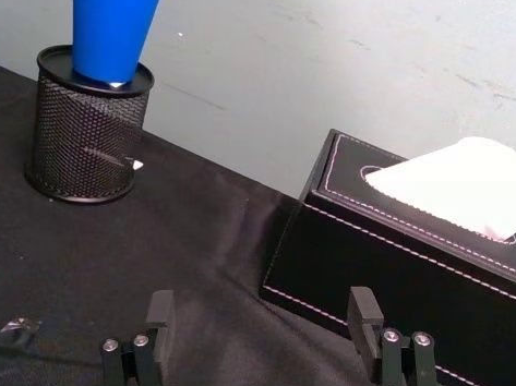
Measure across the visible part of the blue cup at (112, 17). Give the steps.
Real size ≈ 5.0 cm
Endpoints: (74, 4), (148, 29)
Apparent size = √((148 − 74)² + (29 − 4)²) = 78 px
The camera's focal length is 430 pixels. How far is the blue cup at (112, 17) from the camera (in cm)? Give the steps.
Depth = focal length × real size / apparent size = 430 × 5.0 / 78 = 27.6 cm
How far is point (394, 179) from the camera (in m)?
0.302
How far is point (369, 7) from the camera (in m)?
0.583
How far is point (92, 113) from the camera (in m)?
0.294
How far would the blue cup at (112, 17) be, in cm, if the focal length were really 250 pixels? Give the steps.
Depth = focal length × real size / apparent size = 250 × 5.0 / 78 = 16.0 cm
